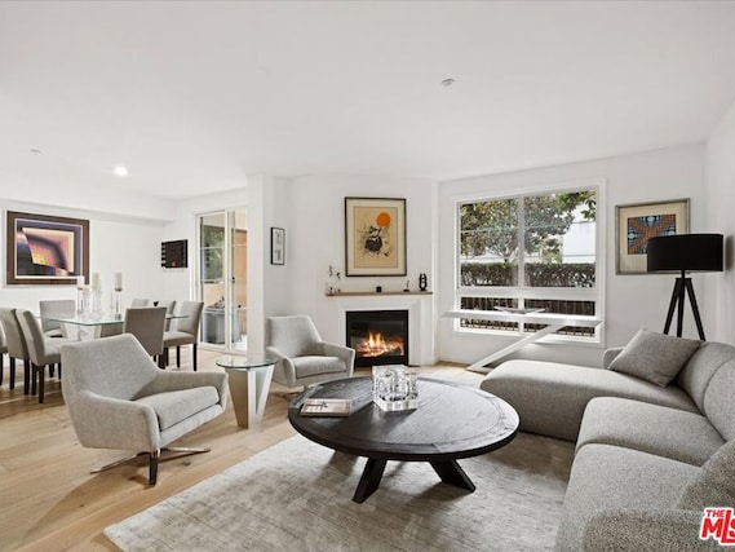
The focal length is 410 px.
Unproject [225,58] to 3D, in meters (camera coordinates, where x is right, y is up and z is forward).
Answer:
(-0.87, 1.33, 2.47)

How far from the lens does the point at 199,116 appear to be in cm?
335

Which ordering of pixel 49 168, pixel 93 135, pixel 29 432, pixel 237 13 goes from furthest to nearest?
pixel 49 168, pixel 93 135, pixel 29 432, pixel 237 13

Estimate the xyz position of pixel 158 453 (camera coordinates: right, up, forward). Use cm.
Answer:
(-122, -103, 233)

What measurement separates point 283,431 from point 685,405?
2.71m

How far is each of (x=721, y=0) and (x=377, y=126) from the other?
7.42ft

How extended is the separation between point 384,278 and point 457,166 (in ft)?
5.54

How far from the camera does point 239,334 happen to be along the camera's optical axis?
20.9 feet

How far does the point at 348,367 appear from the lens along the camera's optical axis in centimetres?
410

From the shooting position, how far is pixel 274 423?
3338 mm

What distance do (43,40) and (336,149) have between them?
2527mm

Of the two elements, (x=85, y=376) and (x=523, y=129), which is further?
(x=523, y=129)

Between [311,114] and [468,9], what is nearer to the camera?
[468,9]

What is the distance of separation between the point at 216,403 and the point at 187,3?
2360mm

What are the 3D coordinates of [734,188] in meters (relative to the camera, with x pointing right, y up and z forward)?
(2.83, 0.68, 3.30)

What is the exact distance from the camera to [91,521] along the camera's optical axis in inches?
76.9

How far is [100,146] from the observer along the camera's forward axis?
4.04m

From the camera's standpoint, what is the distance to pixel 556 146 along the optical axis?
4.26 meters

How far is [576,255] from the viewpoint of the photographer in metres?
4.95

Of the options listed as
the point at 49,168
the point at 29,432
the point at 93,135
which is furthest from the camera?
the point at 49,168

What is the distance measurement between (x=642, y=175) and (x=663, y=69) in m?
2.04

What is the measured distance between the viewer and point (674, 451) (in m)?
1.96
